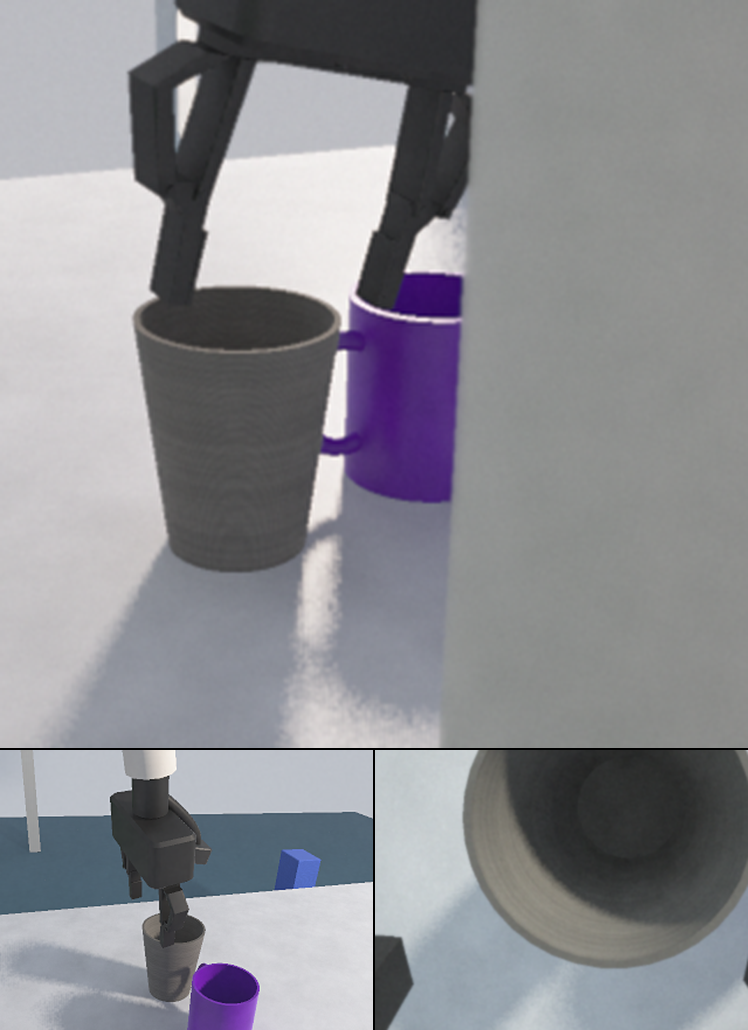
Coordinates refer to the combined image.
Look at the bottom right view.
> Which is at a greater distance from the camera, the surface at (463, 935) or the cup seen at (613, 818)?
The surface at (463, 935).
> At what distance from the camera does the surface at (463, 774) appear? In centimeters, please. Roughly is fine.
22 cm.
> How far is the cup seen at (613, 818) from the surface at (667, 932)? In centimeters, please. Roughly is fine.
10 cm.
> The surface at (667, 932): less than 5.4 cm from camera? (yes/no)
No.
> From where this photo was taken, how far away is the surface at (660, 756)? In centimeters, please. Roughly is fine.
17 cm.
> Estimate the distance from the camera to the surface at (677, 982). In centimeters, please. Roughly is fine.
23 cm.
